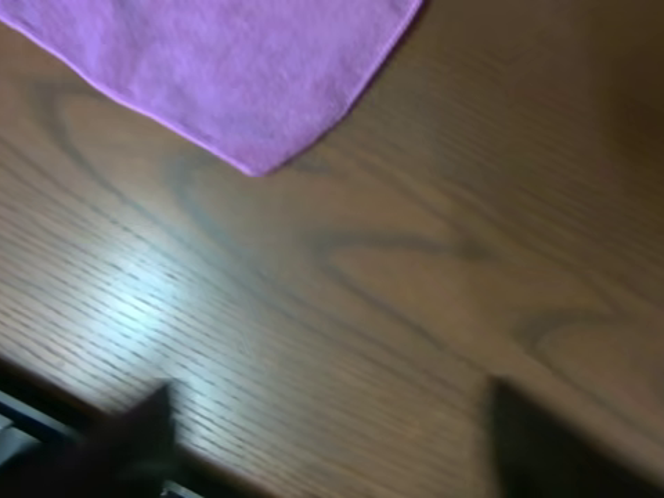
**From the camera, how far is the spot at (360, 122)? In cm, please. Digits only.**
26.9

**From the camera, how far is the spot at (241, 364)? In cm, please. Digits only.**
28.0

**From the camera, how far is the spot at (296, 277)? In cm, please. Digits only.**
27.5

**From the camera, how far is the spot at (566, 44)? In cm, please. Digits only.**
26.3

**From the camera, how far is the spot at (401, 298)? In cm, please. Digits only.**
27.4

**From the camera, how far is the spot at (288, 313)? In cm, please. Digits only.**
27.7

